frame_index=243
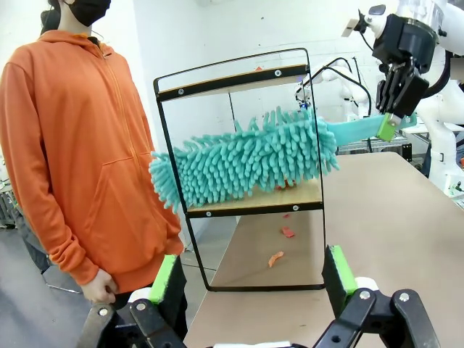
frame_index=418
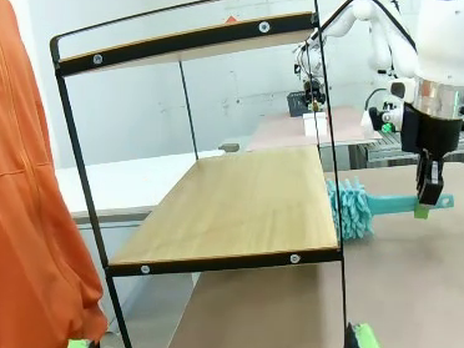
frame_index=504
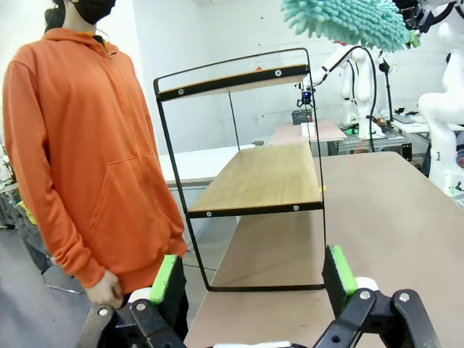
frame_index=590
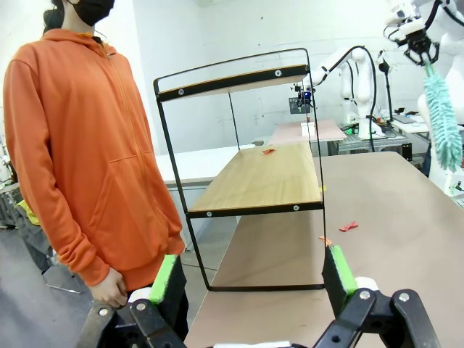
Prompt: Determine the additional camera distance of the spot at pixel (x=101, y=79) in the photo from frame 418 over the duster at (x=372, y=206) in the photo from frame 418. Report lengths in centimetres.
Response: 180.5

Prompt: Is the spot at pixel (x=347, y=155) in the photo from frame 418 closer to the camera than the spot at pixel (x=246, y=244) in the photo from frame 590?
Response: no

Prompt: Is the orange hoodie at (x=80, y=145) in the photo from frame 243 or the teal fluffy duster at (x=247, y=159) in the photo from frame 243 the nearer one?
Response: teal fluffy duster

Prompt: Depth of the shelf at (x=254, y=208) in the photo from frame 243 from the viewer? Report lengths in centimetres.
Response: 36.4

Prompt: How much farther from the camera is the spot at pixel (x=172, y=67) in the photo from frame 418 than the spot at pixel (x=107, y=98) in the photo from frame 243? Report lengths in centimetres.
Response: 303.0

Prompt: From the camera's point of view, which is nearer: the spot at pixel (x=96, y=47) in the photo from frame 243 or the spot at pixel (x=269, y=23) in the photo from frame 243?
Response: spot at pixel (x=96, y=47) in the photo from frame 243

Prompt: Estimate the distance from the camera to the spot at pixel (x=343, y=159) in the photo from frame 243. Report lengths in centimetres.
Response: 101.7

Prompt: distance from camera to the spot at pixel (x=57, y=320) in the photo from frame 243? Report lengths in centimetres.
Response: 149.0

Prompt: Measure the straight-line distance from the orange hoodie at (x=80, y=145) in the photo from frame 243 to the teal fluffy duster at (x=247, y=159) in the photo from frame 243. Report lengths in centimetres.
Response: 35.9

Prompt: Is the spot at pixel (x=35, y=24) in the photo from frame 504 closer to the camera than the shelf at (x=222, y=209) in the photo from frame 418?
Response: no

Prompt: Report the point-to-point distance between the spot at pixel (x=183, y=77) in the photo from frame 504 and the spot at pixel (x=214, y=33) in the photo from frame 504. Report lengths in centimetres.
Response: 122.6

